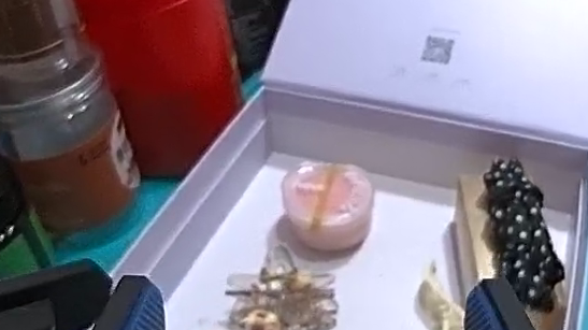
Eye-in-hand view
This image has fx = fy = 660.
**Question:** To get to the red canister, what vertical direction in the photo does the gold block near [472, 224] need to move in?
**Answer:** Up.

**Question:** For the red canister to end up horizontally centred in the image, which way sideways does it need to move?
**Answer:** Right.

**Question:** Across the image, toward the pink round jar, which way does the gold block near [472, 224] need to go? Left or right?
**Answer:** Left.

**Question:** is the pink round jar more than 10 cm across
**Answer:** No.

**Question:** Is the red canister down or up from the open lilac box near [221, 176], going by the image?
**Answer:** Up.

